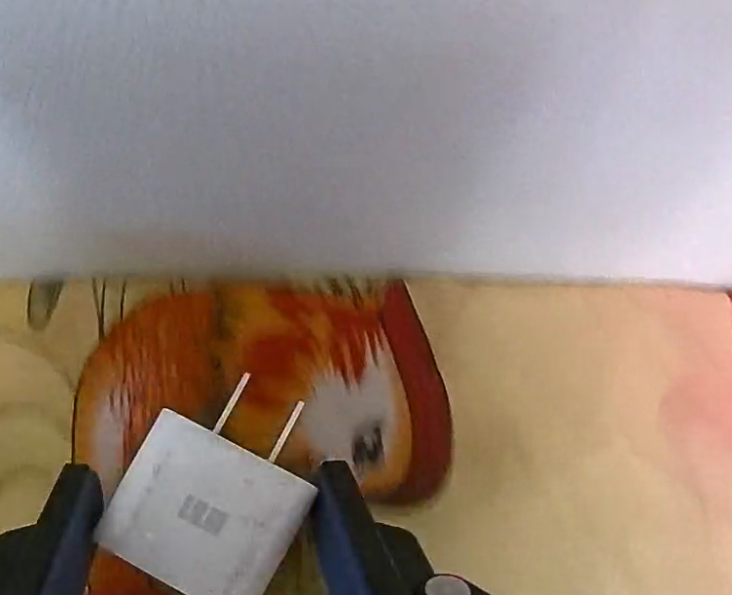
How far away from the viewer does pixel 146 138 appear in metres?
0.11

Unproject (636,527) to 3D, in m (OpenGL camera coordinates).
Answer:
(0.079, -0.060, -0.147)

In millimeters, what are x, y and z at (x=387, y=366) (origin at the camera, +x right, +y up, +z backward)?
(6, -17, -151)

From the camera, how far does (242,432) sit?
5.38 inches

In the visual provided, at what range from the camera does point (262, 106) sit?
10.8 cm

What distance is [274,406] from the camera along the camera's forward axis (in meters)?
0.14

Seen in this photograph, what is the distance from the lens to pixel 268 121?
0.11 m

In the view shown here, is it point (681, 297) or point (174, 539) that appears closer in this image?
point (174, 539)

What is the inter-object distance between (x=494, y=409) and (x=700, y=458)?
7.3 centimetres

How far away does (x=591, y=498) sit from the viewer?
0.483 feet

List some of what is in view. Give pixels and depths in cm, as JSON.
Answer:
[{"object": "yellow rooster-print cloth", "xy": [550, 450], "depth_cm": 15.0}]

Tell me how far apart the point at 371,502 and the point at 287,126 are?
86mm

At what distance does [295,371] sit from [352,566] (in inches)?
2.58

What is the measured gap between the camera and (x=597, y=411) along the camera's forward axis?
157 millimetres

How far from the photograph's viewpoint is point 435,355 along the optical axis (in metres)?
0.15

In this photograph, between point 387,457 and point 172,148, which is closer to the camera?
point 172,148

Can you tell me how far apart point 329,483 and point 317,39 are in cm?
7.9

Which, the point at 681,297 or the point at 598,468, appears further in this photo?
the point at 681,297
